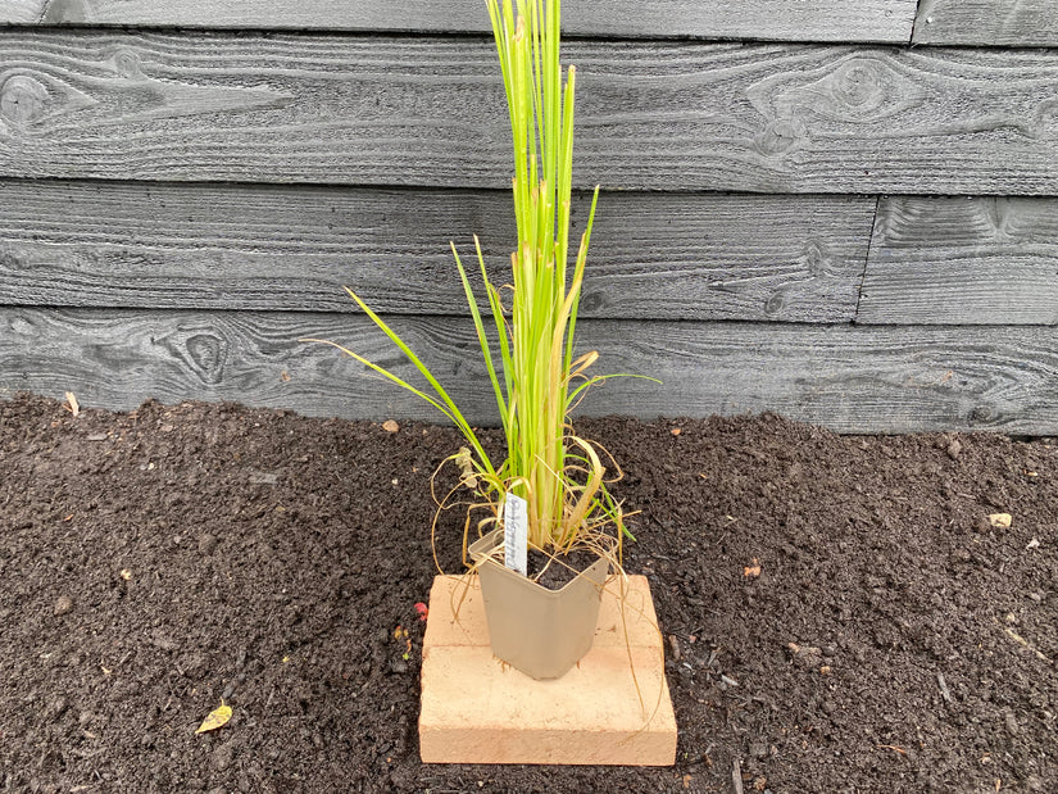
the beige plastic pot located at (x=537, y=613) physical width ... 12.3 centimeters
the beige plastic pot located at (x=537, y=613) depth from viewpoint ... 87.1 centimeters
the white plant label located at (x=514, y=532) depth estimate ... 86.0 centimeters
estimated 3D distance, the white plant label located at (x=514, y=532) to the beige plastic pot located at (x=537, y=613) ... 7.4 centimeters
